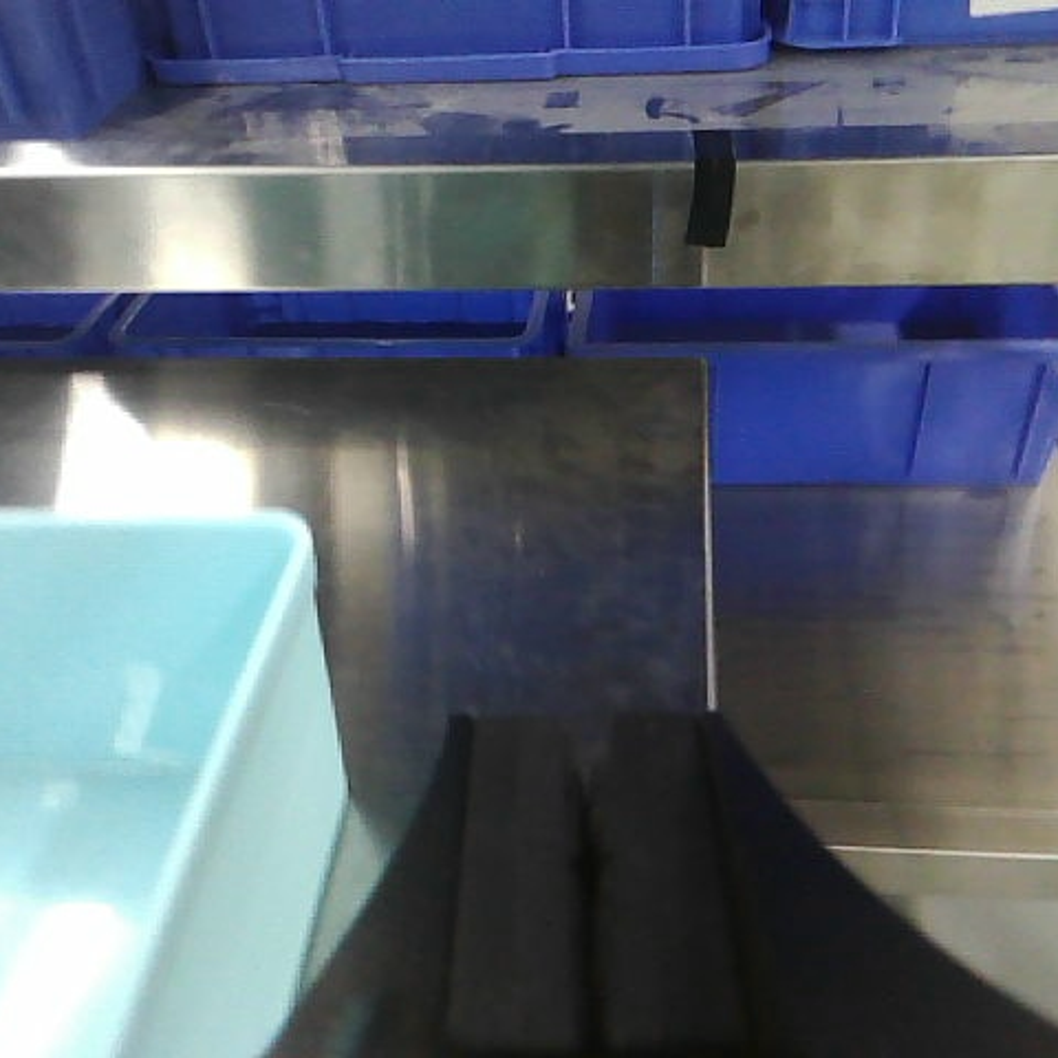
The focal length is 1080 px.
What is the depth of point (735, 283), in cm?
49.3
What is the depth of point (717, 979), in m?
0.077
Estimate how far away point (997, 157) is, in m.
0.449
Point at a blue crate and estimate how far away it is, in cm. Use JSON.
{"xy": [838, 384], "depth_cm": 103.0}
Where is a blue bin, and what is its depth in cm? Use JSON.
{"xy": [225, 42], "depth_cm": 63.2}
